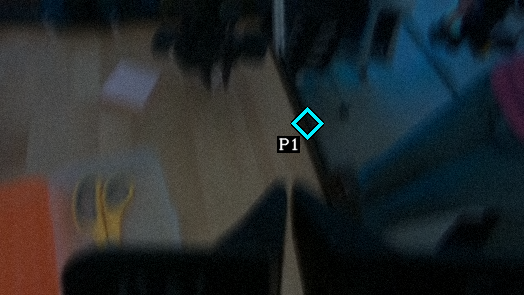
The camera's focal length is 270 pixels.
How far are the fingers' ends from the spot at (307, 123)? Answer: The distance from the fingertips to the spot at (307, 123) is 15.5 inches.
